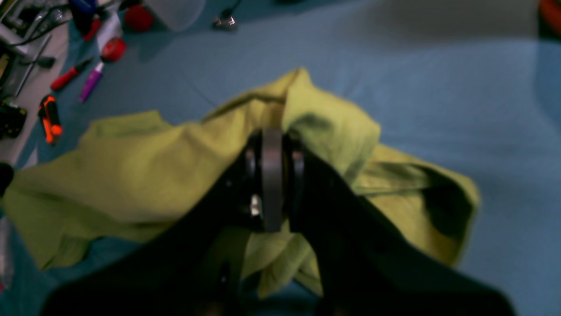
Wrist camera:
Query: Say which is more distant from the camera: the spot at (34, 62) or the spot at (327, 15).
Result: That's the spot at (34, 62).
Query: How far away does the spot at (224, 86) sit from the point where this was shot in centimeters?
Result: I'd estimate 32.7cm.
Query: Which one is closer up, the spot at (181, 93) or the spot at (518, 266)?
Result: The spot at (518, 266) is closer to the camera.
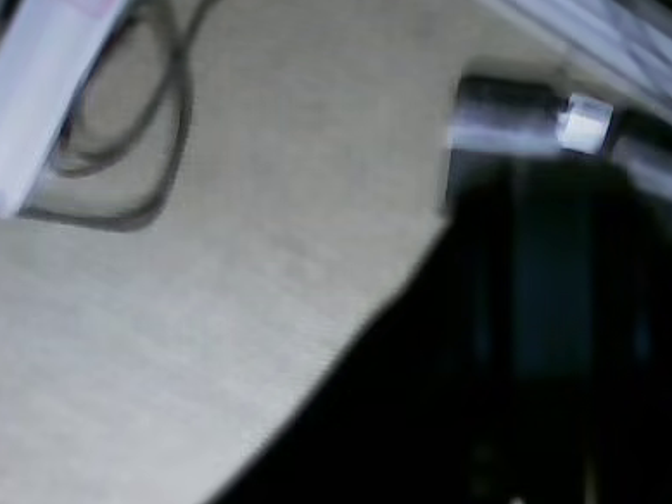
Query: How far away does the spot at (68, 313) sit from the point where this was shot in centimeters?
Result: I'd estimate 24.9cm.
